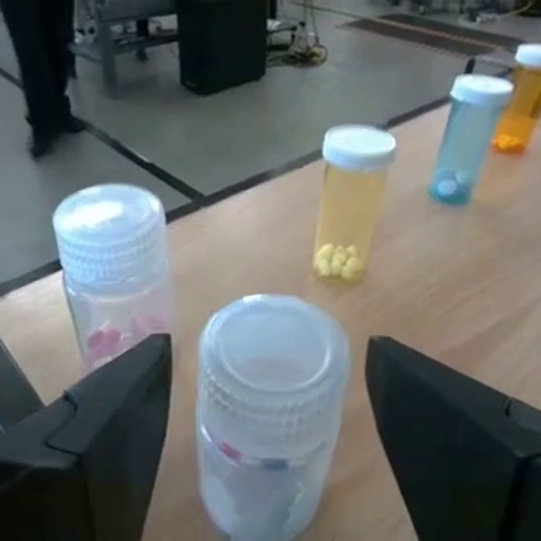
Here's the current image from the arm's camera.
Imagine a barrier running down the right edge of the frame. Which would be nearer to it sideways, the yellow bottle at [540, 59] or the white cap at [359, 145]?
The yellow bottle.

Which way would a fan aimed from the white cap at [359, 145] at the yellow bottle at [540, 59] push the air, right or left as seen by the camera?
Right.

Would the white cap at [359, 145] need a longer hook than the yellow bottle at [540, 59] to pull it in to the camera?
No.

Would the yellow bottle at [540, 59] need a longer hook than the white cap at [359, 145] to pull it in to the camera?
Yes.

